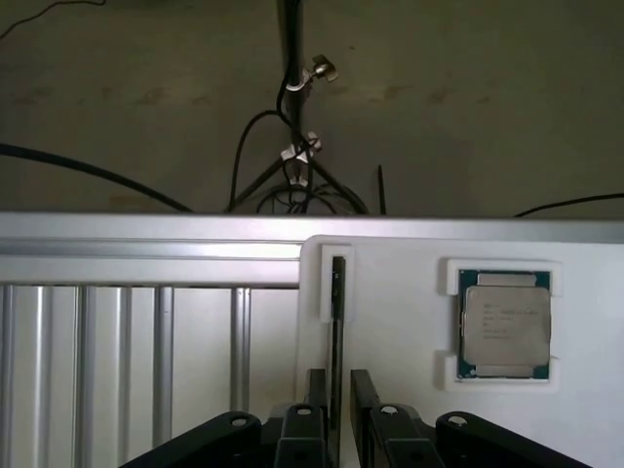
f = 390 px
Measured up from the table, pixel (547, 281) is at 1.9 centimetres.
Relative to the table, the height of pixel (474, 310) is 2.0 centimetres.
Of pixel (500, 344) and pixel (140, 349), pixel (500, 344) is higher.
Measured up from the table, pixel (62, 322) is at 0.0 centimetres.
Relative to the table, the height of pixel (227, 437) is 10.9 centimetres.
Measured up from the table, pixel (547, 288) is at 2.0 centimetres.
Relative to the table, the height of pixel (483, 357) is 2.0 centimetres.
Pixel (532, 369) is 2.0 centimetres above the table.
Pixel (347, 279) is 2.7 centimetres above the table.
